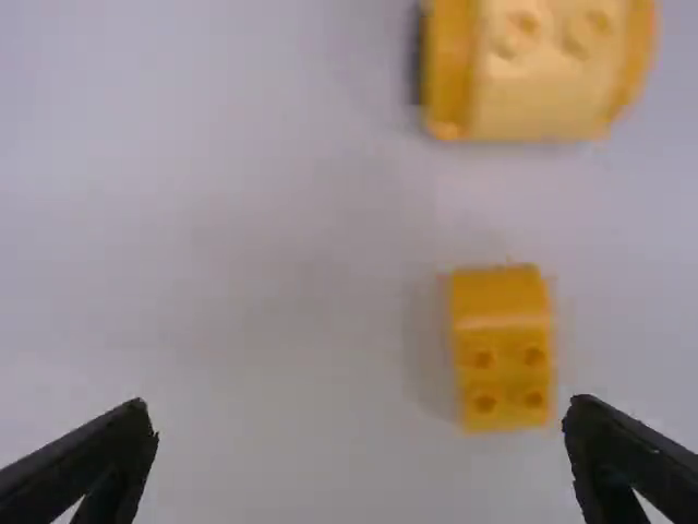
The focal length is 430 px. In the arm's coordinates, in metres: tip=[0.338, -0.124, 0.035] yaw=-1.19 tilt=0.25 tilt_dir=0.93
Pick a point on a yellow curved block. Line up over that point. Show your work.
Yellow curved block: pixel (519, 70)
Spot straight below the gripper: (384, 317)
Gap right in the image ≈ 0.034 m
Gap up in the image ≈ 0.077 m
Image right, in the arm's axes = (cos(yaw), sin(yaw)) = (cos(-1.19), sin(-1.19)) = (0.372, -0.928)
Image up, in the arm's axes = (-sin(yaw), cos(yaw)) = (0.928, 0.372)
Move = gap right × image right + gap up × image up = 0.034 × (0.372, -0.928) + 0.077 × (0.928, 0.372) = (0.084, -0.003) m
New position = tip + move = (0.338, -0.124) + (0.084, -0.003) = (0.422, -0.127) m
Distance to move = √(0.084² + (-0.003)²) = 0.084 m
Lined up before moving (within 0.02 m)? 0.084 ≥ 0.02, so no
